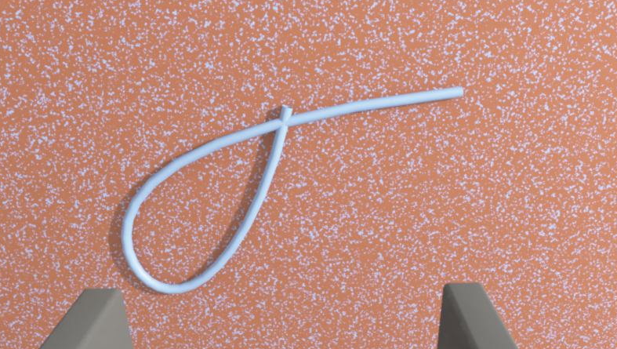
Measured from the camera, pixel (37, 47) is 21.9cm away.
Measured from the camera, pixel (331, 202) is 25.0cm away.
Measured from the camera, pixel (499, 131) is 23.8cm away.
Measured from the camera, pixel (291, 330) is 27.8cm away.
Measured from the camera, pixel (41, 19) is 21.5cm away.
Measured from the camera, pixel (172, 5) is 21.4cm away.
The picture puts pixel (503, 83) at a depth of 23.0cm.
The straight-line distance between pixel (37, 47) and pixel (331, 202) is 16.4cm.
